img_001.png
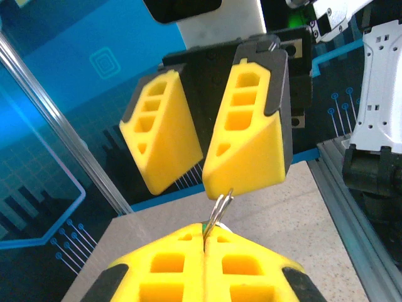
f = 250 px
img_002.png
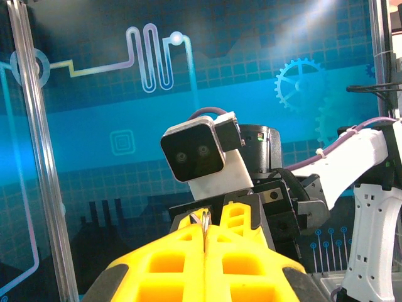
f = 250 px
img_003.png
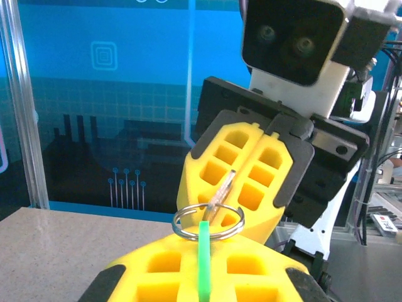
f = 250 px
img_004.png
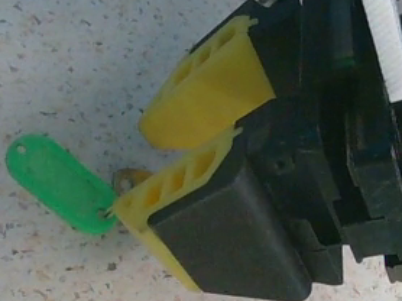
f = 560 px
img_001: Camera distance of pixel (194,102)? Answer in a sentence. I'd say 0.147 m.
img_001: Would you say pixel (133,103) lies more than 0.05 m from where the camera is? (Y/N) Y
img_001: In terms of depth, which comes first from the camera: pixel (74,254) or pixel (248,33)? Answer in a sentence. That's pixel (248,33).
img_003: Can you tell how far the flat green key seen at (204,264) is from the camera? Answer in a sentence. The camera is 0.064 m from the flat green key seen at (204,264).
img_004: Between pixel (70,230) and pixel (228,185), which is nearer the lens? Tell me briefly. Pixel (228,185), I think.
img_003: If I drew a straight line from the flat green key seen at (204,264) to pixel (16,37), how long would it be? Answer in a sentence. That's roughly 0.866 m.
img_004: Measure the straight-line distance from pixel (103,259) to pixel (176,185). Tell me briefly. Straight line: 0.066 m.
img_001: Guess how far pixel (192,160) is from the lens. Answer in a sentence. Pixel (192,160) sits about 0.143 m away.
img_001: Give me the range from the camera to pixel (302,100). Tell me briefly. 0.142 m or so.
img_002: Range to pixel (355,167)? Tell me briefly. 0.349 m.
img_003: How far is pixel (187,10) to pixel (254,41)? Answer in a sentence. It comes to 0.597 m.
